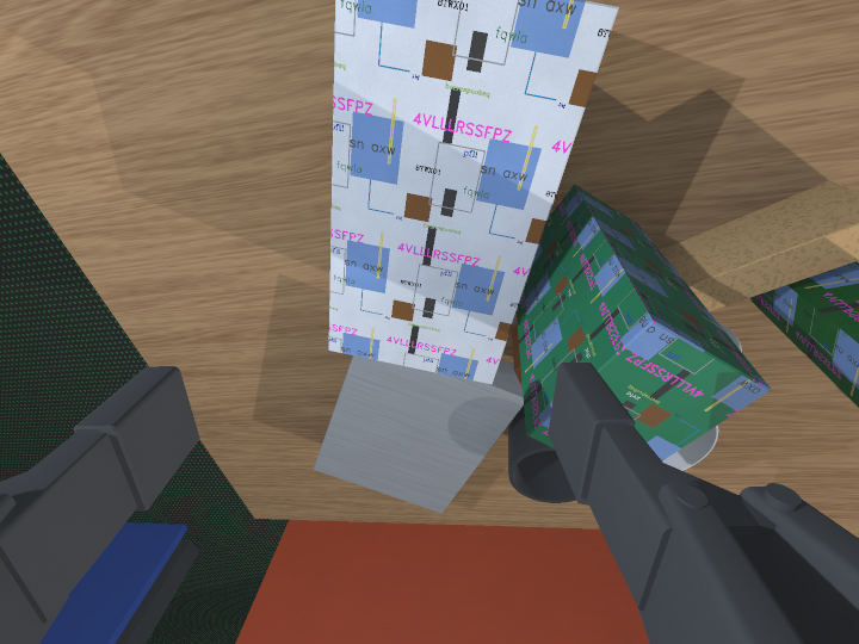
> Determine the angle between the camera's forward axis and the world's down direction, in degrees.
approx. 35 degrees
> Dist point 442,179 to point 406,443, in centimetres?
approx. 29 cm
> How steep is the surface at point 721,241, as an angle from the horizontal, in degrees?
approx. 90 degrees
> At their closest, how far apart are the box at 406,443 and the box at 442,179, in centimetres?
approx. 2 cm
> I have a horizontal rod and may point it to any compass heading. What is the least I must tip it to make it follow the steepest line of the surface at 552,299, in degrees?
approx. 90 degrees
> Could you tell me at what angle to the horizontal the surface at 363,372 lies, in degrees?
approx. 0 degrees
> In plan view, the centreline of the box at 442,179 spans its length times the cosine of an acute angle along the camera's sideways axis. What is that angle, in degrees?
approx. 81 degrees
